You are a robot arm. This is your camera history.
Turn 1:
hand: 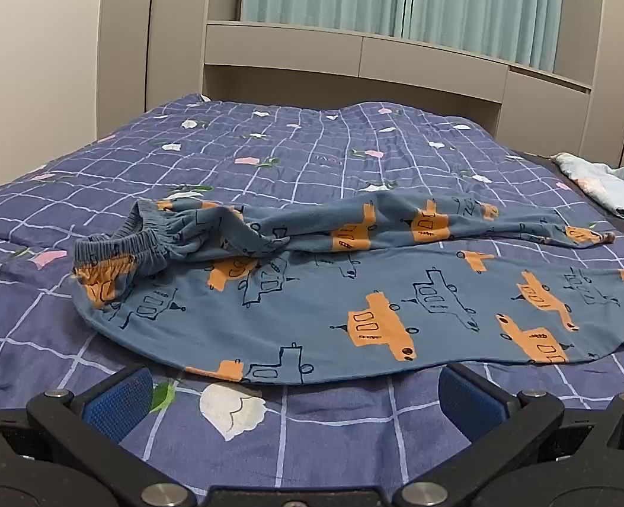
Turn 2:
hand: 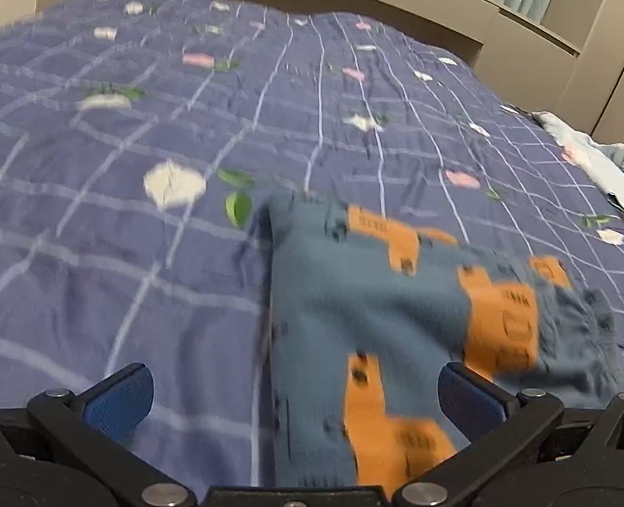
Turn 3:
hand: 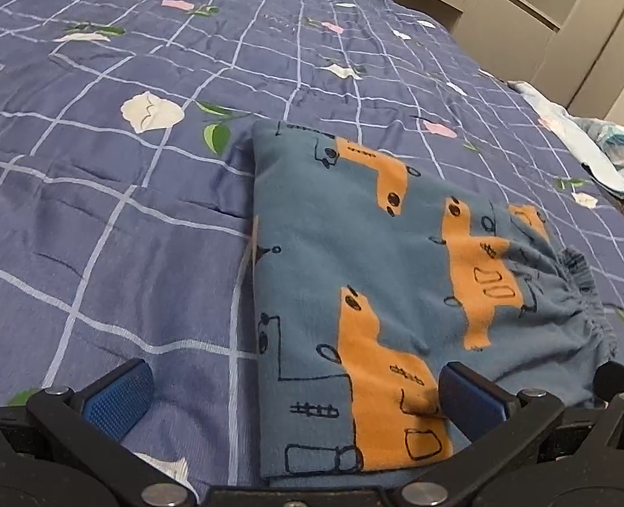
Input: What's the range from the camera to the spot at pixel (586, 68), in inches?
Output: It's 69.1 inches away.
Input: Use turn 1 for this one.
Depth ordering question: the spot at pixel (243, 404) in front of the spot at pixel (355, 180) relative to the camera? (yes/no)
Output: yes
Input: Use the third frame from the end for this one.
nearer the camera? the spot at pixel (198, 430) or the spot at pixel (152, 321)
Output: The spot at pixel (198, 430).
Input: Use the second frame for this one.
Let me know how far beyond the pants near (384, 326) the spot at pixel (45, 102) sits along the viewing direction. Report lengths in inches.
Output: Around 5.5 inches deeper.
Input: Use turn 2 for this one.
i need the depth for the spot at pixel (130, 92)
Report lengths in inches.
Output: Looks like 15.1 inches.
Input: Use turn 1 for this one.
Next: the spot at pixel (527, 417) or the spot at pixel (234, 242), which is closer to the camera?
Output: The spot at pixel (527, 417) is nearer the lens.
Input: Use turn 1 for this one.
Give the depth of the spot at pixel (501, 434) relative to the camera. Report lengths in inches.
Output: I'd estimate 3.0 inches.
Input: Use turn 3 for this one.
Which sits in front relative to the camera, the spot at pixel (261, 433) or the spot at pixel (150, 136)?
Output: Pretty sure it's the spot at pixel (261, 433).
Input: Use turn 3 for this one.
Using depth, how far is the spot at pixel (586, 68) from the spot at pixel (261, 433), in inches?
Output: Approximately 92.4 inches.
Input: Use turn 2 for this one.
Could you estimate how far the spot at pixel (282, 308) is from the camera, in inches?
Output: Around 7.6 inches.
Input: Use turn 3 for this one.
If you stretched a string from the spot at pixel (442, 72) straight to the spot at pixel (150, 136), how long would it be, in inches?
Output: roughly 24.4 inches
